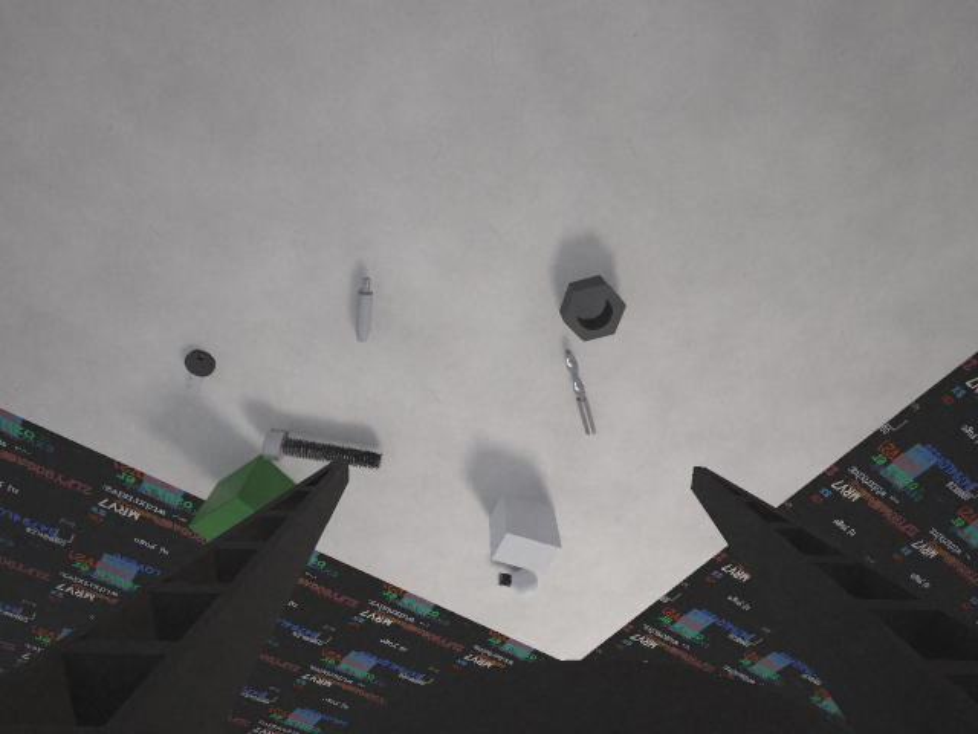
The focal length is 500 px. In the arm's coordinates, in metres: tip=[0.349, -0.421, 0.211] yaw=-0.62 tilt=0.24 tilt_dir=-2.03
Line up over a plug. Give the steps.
Plug: at (364, 311)
Spot straight below the gripper: (493, 265)
Error right in the image ≈ -0.092 m
Error up in the image ≈ -0.031 m
Image right, in the arm's axes = (cos(yaw), sin(yaw)) = (cos(-0.62), sin(-0.62)) = (0.814, -0.581)
Image up, in the arm's axes = (-sin(yaw), cos(yaw)) = (0.581, 0.814)
Move = error right × image right + error up × image up = -0.092 × (0.814, -0.581) + (-0.031) × (0.581, 0.814) = (-0.093, 0.028) m
New position = tip + move = (0.349, -0.421) + (-0.093, 0.028) = (0.256, -0.393) m
Distance to move = √((-0.093)² + 0.028²) = 0.097 m
Lined up to begin with (within 0.02 m)? 0.097 ≥ 0.02, so no
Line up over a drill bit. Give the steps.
Drill bit: at (581, 395)
Spot straight below the gripper: (493, 265)
Error right in the image ≈ 0.071 m
Error up in the image ≈ -0.102 m
Image right, in the arm's axes = (cos(yaw), sin(yaw)) = (cos(-0.62), sin(-0.62)) = (0.814, -0.581)
Image up, in the arm's axes = (-sin(yaw), cos(yaw)) = (0.581, 0.814)
Move = error right × image right + error up × image up = 0.071 × (0.814, -0.581) + (-0.102) × (0.581, 0.814) = (-0.001, -0.124) m
New position = tip + move = (0.349, -0.421) + (-0.001, -0.124) = (0.348, -0.545) m
Distance to move = √((-0.001)² + (-0.124)²) = 0.124 m
Lined up to begin with (within 0.02 m)? 0.124 ≥ 0.02, so no
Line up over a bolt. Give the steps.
Bolt: at (315, 450)
Spot straight below the gripper: (493, 265)
Error right in the image ≈ -0.140 m
Error up in the image ≈ -0.148 m
Image right, in the arm's axes = (cos(yaw), sin(yaw)) = (cos(-0.62), sin(-0.62)) = (0.814, -0.581)
Image up, in the arm's axes = (-sin(yaw), cos(yaw)) = (0.581, 0.814)
Move = error right × image right + error up × image up = -0.140 × (0.814, -0.581) + (-0.148) × (0.581, 0.814) = (-0.200, -0.039) m
New position = tip + move = (0.349, -0.421) + (-0.200, -0.039) = (0.149, -0.460) m
Distance to move = √((-0.200)² + (-0.039)²) = 0.204 m
Lined up to begin with (within 0.02 m)? 0.204 ≥ 0.02, so no
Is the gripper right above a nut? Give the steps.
Nut: at (596, 323)
Spot straight below the gripper: (493, 265)
Error right in the image ≈ 0.075 m
Error up in the image ≈ -0.039 m
Image right, in the arm's axes = (cos(yaw), sin(yaw)) = (cos(-0.62), sin(-0.62)) = (0.814, -0.581)
Image up, in the arm's axes = (-sin(yaw), cos(yaw)) = (0.581, 0.814)
Move = error right × image right + error up × image up = 0.075 × (0.814, -0.581) + (-0.039) × (0.581, 0.814) = (0.038, -0.075) m
New position = tip + move = (0.349, -0.421) + (0.038, -0.075) = (0.387, -0.496) m
Distance to move = √(0.038² + (-0.075)²) = 0.084 m
Lined up (within 0.02 m)? 0.084 ≥ 0.02, so no
